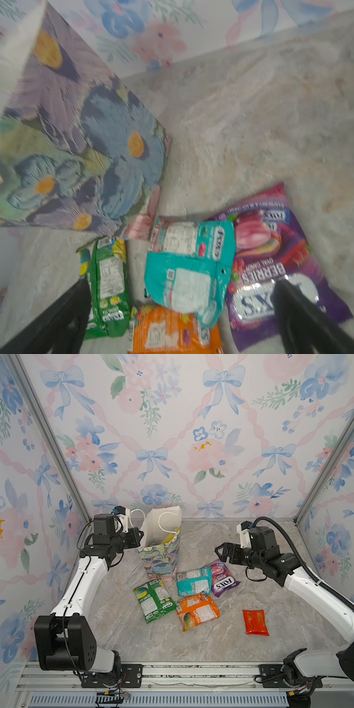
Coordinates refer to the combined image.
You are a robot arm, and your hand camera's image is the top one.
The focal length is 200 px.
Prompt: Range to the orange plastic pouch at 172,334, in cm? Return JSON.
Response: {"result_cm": 28}

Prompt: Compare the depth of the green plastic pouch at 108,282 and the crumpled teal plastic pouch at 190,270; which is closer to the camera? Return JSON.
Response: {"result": "crumpled teal plastic pouch"}

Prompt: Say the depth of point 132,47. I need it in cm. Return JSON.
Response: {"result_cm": 51}

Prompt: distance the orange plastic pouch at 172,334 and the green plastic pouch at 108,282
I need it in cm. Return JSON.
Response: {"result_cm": 15}

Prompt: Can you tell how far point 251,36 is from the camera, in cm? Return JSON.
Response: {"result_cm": 42}

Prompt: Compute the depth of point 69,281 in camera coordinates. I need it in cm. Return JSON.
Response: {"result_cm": 45}

